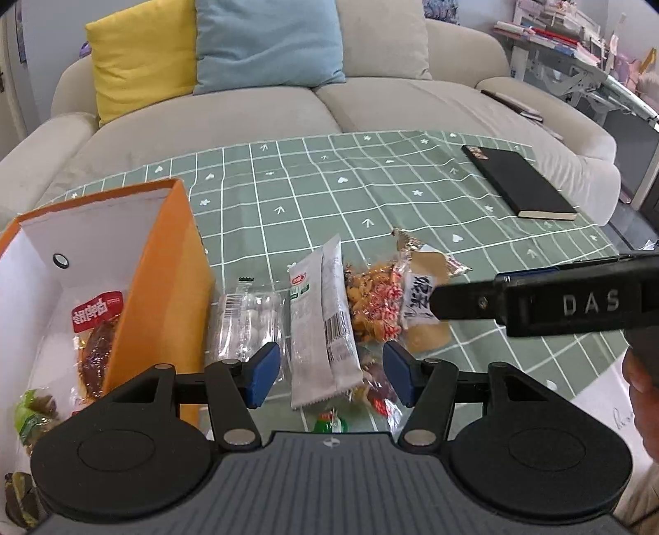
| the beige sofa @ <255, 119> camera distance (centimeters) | 55.6 |
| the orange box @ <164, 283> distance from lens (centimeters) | 16.7 |
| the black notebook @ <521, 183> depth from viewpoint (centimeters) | 41.9 |
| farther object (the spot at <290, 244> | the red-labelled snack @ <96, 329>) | spot at <290, 244> |
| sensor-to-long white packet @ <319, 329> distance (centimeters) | 22.4 |
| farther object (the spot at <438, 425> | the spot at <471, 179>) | spot at <471, 179> |
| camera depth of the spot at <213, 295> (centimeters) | 27.1 |
